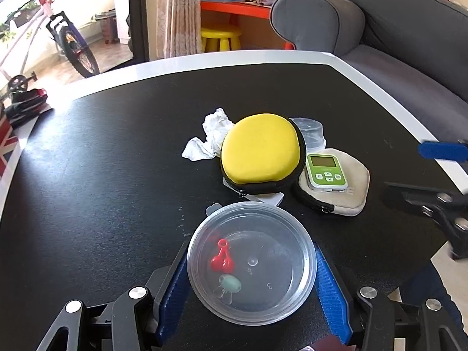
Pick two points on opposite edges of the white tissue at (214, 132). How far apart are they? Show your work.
True size ≈ 5.4 cm
Edges: (195, 160), (226, 116)
Apparent size = sqrt((226 - 195)^2 + (160 - 116)^2) = 54 px
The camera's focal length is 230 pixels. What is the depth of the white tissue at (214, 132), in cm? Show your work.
Depth = focal length * true size / apparent size = 230 * 5.4 / 54 = 23.0 cm
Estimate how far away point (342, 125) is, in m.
0.32
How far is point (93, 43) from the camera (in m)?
1.69
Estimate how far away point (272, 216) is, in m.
0.11
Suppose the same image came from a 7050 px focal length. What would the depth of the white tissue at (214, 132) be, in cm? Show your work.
Depth = focal length * true size / apparent size = 7050 * 5.4 / 54 = 705.0 cm
